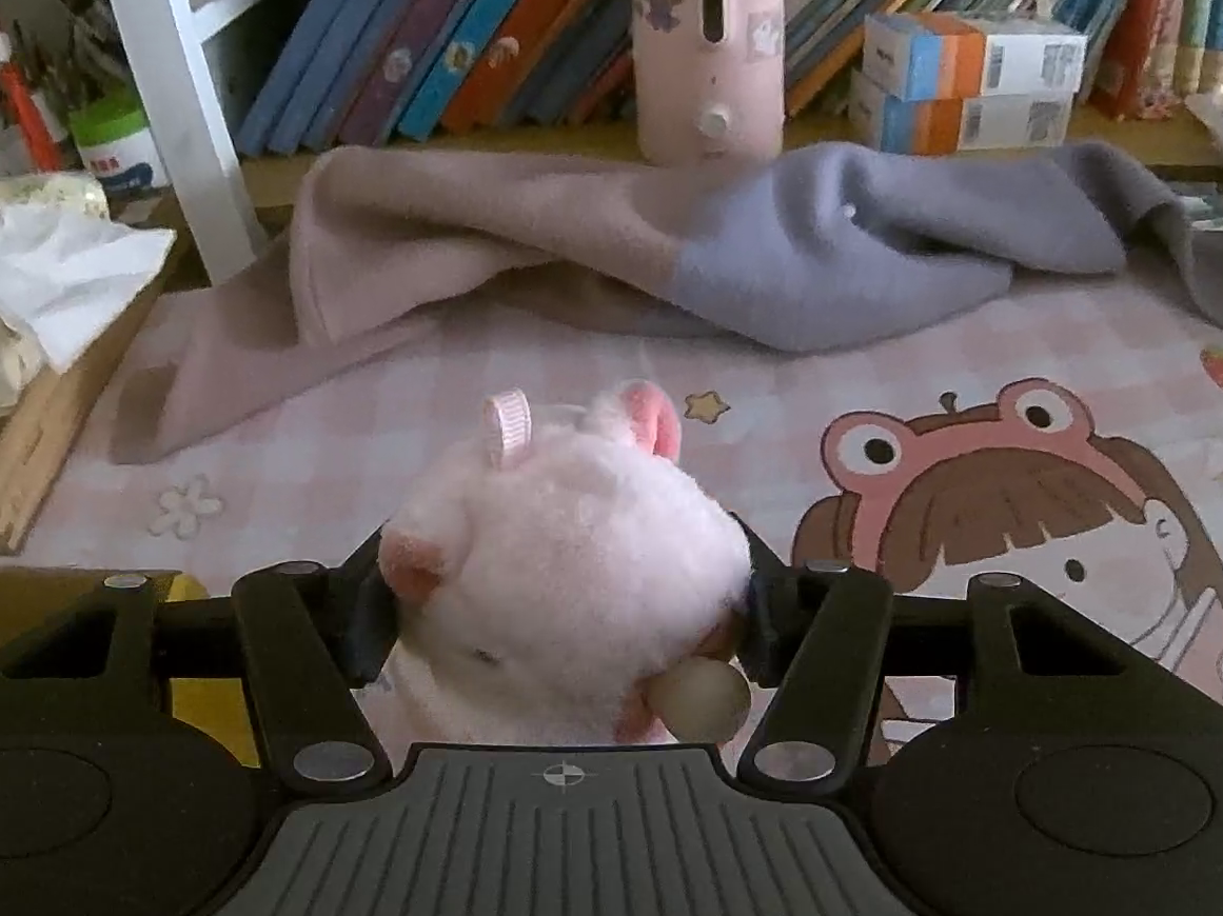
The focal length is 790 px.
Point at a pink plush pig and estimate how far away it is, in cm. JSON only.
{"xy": [561, 572], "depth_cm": 10.0}
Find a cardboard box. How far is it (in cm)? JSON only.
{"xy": [912, 54], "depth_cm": 39.4}
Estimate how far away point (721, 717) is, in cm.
9.5
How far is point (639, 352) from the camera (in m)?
0.383
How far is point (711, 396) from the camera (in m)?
0.355
